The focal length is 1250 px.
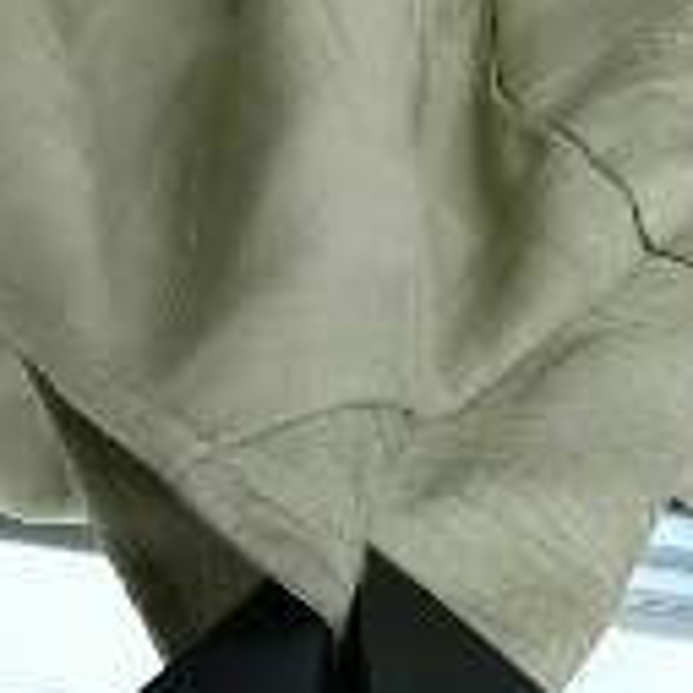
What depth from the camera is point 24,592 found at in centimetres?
40.8

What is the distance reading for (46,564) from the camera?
404mm

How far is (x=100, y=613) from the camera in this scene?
16.19 inches

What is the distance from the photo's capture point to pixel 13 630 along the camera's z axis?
413 millimetres

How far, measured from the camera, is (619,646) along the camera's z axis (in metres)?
0.429
